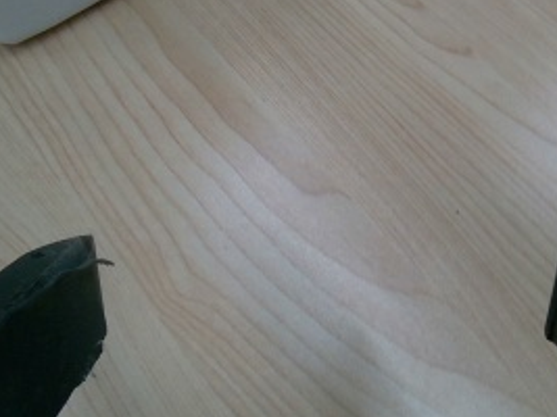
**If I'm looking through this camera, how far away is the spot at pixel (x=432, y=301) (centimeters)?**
About 16.8 cm.

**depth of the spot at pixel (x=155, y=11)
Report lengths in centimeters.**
About 20.8 cm.

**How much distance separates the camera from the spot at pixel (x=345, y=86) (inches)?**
About 7.9 in.

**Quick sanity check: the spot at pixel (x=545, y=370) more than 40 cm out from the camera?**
No.

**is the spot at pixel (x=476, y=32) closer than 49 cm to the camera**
Yes.

